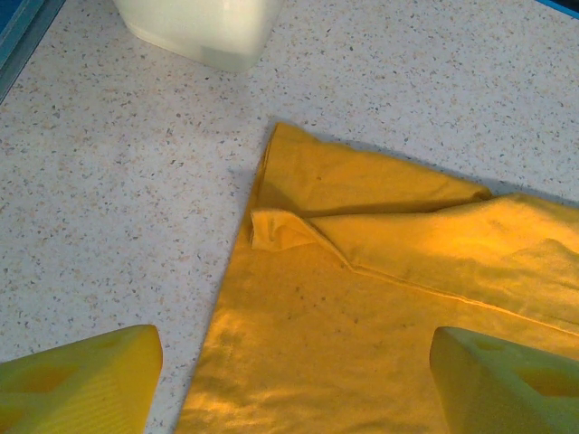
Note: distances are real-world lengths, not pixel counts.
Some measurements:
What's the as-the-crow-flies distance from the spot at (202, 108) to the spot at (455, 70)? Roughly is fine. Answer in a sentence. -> From the spot at (202, 108) to the spot at (455, 70) it is 24 centimetres.
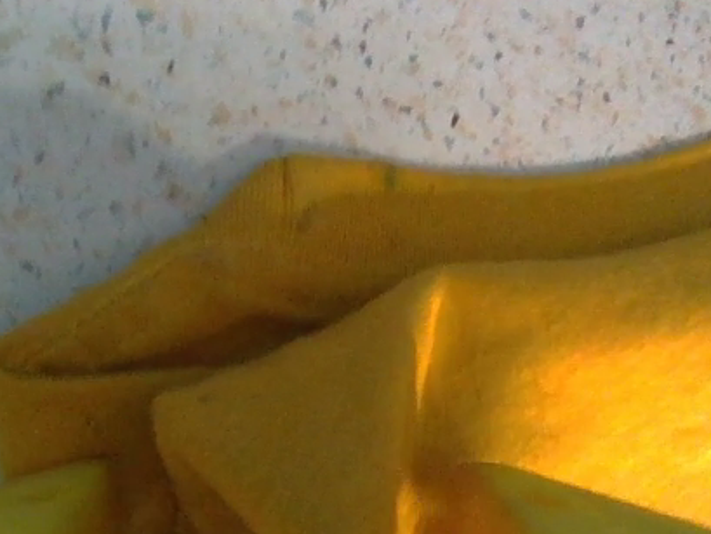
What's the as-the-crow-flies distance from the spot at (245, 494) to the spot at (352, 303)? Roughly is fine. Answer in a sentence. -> From the spot at (245, 494) to the spot at (352, 303) it is 4 centimetres.
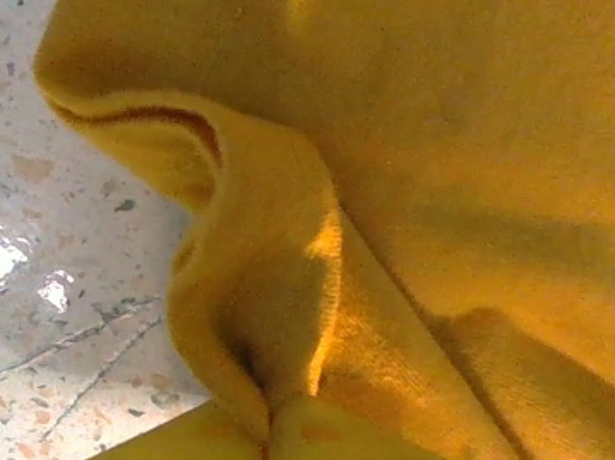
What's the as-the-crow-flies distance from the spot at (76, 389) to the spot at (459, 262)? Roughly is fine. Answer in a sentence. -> From the spot at (76, 389) to the spot at (459, 262) it is 6 centimetres.
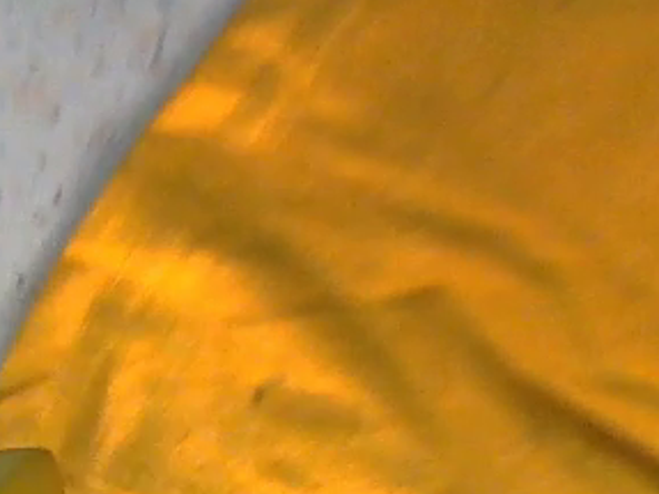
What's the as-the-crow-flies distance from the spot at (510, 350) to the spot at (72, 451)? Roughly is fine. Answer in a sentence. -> From the spot at (510, 350) to the spot at (72, 451) it is 10 centimetres.
